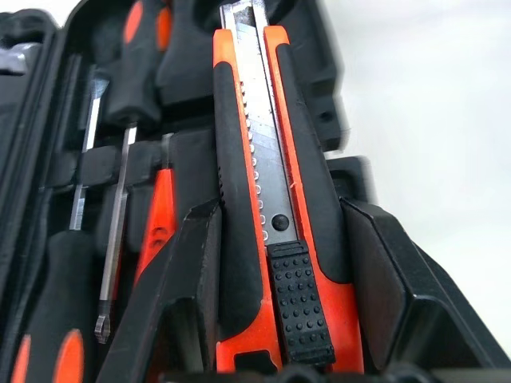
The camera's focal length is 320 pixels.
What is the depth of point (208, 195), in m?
0.11
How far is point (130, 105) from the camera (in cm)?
14.6
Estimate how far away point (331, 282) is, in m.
0.09
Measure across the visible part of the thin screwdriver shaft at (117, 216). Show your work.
True size ≈ 9.2 cm
Opposite edges: (101, 342), (129, 127)
Size in the image = √((129 − 101)² + (342 − 127)²) = 217 px
